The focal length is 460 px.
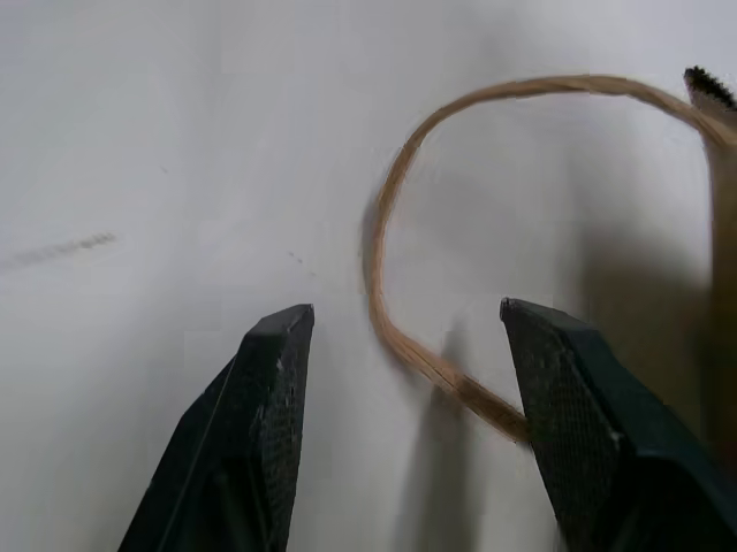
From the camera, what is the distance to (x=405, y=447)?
105mm

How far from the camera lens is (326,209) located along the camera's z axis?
0.124 metres

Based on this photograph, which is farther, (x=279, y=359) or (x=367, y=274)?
(x=367, y=274)

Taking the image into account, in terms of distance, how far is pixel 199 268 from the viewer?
10.8 centimetres

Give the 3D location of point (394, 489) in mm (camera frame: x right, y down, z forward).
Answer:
(7, 47, 101)

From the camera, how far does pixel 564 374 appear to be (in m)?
0.072

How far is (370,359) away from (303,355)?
22 mm

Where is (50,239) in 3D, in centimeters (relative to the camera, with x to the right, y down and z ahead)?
(-6.9, -0.8, 9.9)

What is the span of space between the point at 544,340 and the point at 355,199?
0.067 m

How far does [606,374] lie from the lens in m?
0.067

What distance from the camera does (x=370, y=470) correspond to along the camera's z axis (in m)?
0.100

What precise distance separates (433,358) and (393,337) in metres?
0.012

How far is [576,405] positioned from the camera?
6.8 centimetres

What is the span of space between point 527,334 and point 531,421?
0.054ft

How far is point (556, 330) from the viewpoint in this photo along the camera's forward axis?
0.077m

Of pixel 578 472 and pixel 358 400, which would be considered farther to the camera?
pixel 358 400

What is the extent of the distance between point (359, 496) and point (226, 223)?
71 mm

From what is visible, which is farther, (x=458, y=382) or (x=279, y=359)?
(x=458, y=382)

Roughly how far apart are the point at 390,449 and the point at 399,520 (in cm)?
1.5

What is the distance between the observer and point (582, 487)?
0.066 metres

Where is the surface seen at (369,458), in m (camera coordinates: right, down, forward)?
(0.001, 0.040, 0.101)
